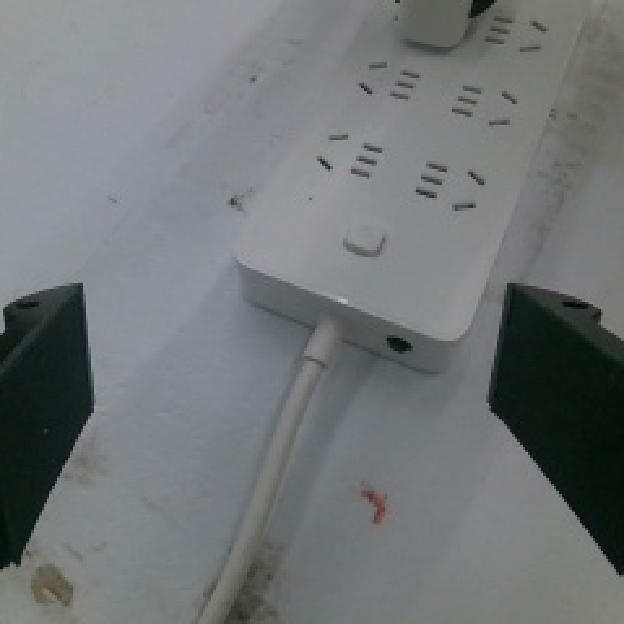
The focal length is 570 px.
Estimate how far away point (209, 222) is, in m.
0.247
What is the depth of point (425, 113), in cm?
22.1
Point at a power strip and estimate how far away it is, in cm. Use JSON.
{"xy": [378, 224], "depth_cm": 20.0}
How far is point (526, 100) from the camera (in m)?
0.218
